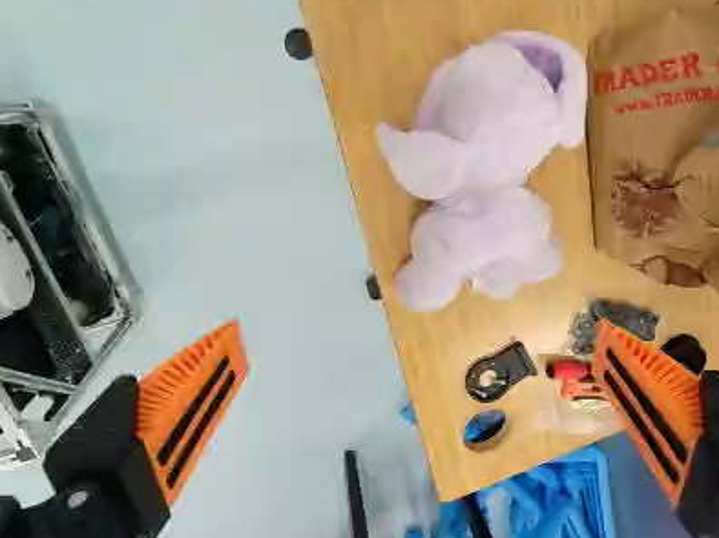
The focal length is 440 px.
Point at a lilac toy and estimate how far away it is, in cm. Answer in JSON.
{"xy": [489, 161], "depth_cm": 38.0}
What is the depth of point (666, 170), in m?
0.493
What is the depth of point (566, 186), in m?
0.573
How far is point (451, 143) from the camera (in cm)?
37.4
